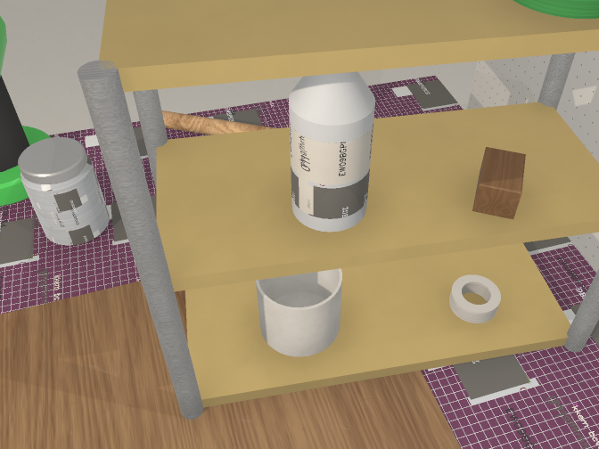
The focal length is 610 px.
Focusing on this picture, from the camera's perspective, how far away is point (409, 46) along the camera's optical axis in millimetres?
363

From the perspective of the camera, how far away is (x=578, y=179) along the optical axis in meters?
0.546

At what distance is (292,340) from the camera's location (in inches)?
23.99

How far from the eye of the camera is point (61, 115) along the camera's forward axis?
254.7cm

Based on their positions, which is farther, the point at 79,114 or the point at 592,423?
the point at 79,114

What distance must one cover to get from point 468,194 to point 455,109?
47.9 centimetres

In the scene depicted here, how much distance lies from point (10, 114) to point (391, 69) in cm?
221.2

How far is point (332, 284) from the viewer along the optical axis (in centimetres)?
64.6

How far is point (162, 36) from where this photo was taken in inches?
14.59

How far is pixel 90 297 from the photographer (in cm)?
71.0

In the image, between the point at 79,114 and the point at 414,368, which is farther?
the point at 79,114

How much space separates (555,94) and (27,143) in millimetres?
668

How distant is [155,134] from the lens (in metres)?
0.578

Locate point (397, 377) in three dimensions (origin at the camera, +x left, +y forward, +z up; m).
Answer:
(-0.101, 0.626, -0.158)

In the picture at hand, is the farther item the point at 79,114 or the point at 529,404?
the point at 79,114

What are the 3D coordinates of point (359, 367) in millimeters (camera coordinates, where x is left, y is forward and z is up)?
(-61, 618, -145)

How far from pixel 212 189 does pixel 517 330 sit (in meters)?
0.358
